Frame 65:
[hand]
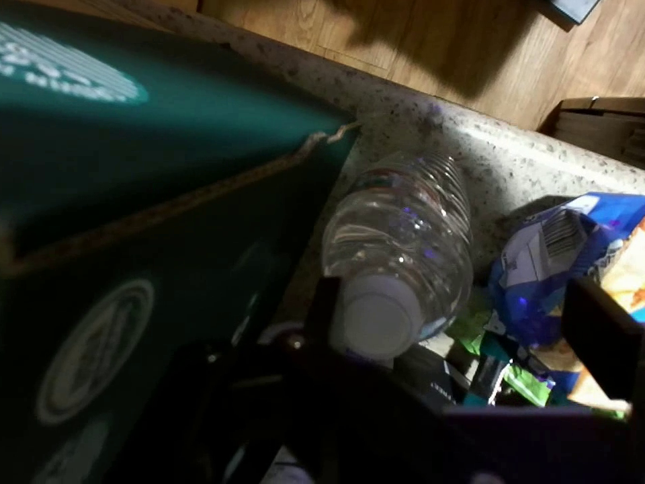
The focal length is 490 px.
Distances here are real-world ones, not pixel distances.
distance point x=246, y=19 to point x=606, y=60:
81.1 centimetres
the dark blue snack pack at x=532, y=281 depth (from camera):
25.5 centimetres
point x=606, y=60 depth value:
102.6 centimetres
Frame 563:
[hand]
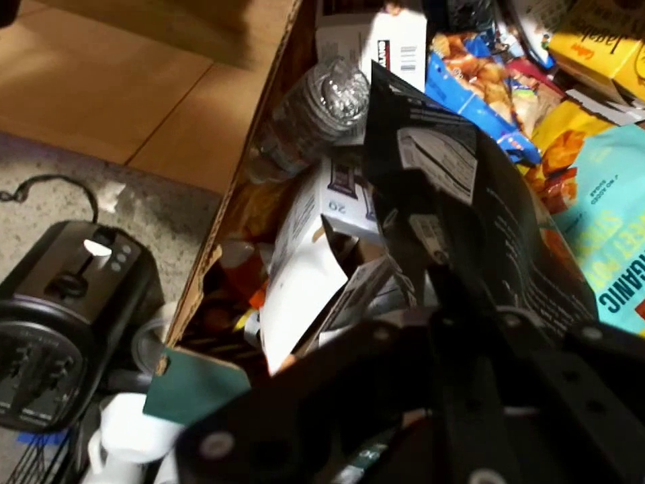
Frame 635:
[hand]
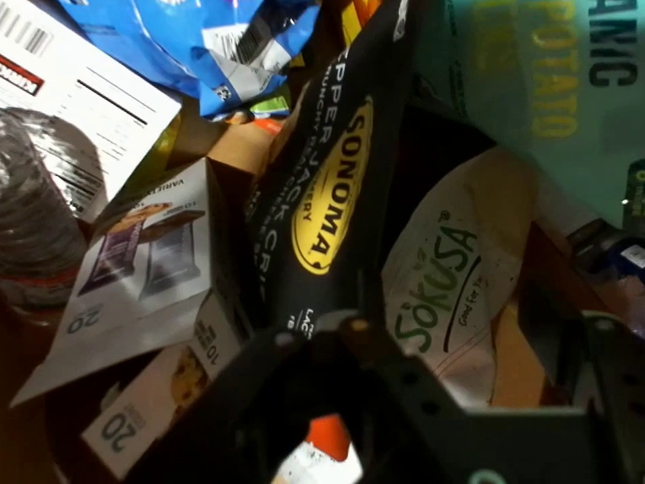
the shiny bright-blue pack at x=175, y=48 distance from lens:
28.7 centimetres
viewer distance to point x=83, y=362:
23.7 centimetres
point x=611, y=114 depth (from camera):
23.4 centimetres
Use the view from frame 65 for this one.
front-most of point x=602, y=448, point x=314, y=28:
point x=602, y=448
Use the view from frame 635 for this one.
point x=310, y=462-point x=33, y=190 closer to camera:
point x=310, y=462
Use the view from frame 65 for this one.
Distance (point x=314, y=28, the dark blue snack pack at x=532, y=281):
102.1 centimetres
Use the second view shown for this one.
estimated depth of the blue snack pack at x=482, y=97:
48.4 centimetres
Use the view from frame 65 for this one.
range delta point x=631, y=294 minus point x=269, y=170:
7.3 centimetres
